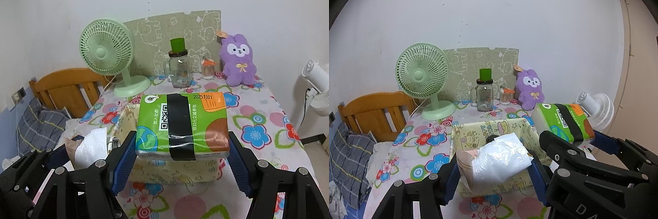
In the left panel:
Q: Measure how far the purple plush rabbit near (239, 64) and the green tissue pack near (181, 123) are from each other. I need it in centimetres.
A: Close to 47.8 centimetres.
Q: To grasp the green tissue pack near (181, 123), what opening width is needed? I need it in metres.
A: Approximately 0.068 metres.
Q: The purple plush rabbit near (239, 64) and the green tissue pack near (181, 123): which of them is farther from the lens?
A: The purple plush rabbit is further away.
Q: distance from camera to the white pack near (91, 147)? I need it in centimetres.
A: Somewhere near 11.3 centimetres.
